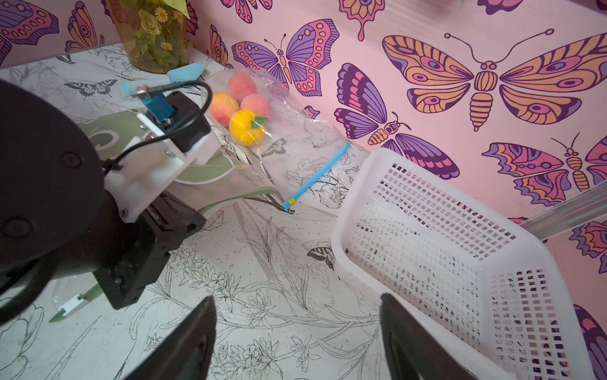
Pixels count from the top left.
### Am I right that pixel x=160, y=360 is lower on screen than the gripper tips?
yes

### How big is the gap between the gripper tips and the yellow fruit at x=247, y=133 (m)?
0.385 metres

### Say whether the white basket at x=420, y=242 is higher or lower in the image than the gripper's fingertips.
higher

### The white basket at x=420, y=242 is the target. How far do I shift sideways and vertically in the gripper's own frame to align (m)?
right by 0.253 metres, down by 0.207 metres

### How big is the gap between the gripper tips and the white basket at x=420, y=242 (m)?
0.437 metres

